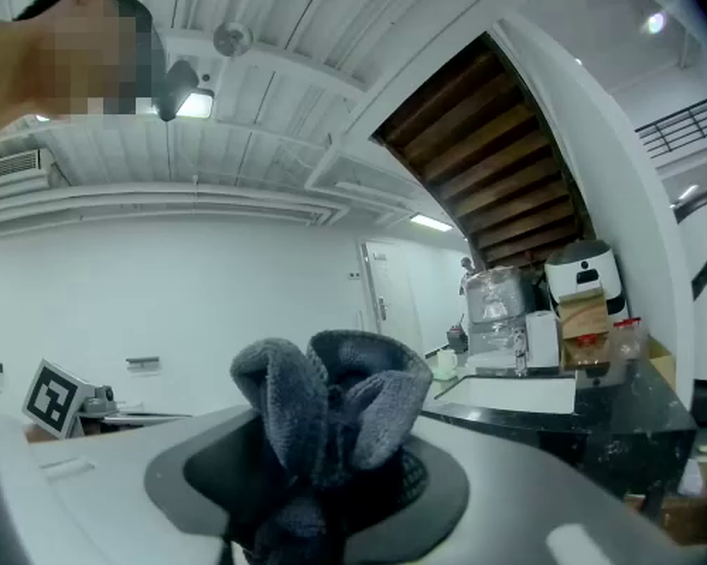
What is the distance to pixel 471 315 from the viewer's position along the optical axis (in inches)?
74.37

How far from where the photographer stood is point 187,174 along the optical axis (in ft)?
5.562

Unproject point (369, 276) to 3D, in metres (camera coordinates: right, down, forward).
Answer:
(0.243, -0.096, 3.227)

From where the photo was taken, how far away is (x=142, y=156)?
4.020ft

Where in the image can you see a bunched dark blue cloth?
[323,417]

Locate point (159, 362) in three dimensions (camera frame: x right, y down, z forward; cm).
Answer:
(-172.9, 70.9, 135.7)

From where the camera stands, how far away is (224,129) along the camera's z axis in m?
1.423

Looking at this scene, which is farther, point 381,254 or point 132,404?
point 381,254

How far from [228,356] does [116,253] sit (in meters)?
1.570

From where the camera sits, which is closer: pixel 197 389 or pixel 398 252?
pixel 197 389

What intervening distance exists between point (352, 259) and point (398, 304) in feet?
3.445

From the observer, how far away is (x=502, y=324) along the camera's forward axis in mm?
1662

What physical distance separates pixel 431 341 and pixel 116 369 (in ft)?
14.626

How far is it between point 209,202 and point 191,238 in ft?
1.435

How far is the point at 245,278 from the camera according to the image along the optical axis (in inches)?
82.81

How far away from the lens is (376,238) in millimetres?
3606

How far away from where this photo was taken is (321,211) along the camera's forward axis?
2.587 metres

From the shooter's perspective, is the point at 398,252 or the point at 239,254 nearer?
the point at 239,254
